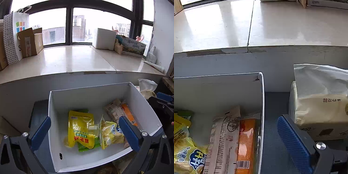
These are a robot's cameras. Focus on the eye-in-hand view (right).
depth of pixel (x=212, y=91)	0.253 m
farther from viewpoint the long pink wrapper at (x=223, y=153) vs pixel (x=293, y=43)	pixel (x=293, y=43)
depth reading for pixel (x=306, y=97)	0.235 m
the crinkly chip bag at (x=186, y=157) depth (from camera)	0.189 m
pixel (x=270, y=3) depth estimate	0.504 m
